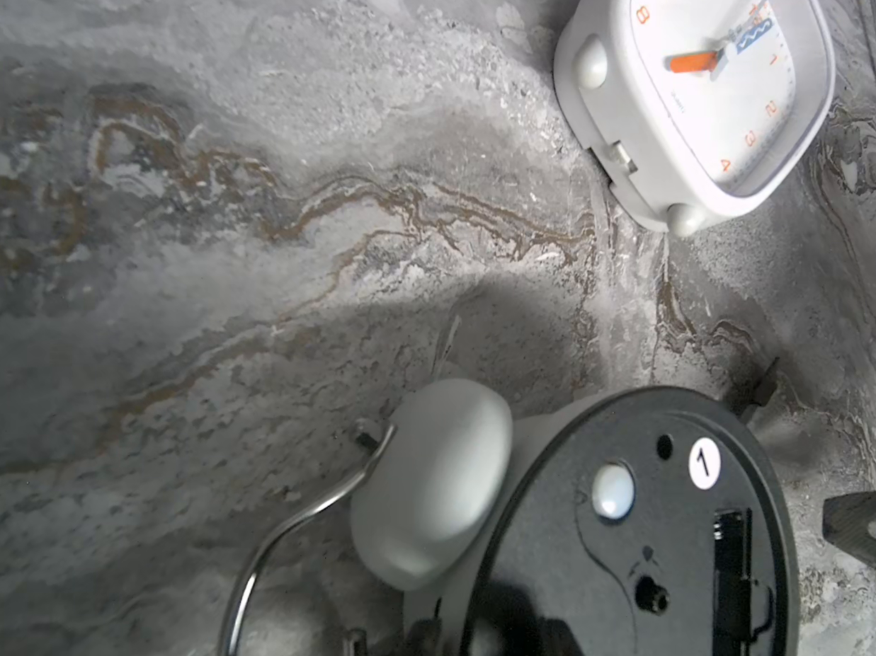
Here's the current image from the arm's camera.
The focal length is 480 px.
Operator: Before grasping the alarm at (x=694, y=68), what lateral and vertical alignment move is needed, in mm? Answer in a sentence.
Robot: Slide 67 millimetres to the right and 104 millimetres up.
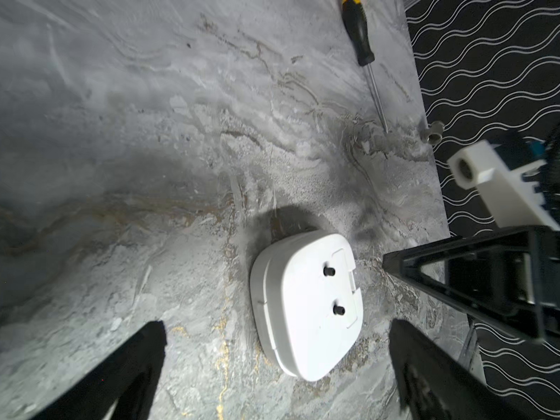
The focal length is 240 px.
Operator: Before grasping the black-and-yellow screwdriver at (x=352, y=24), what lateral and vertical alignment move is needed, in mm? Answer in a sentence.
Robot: Slide 99 millimetres to the right and 143 millimetres up.
